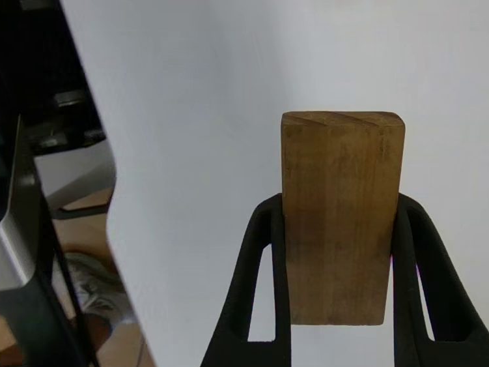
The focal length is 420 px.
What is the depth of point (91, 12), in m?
0.284
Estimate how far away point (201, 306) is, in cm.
36.7
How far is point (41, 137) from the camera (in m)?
0.342
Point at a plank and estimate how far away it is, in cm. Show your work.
Location: (340, 145)
Endpoints: (285, 217), (393, 219)
Span in the image = √((393 - 285)² + (219 - 217)²) = 108 px
Physical span ≈ 2.6 cm
Depth = focal length × physical span / span in the image = 420 × 2.6 / 108 = 10.1 cm
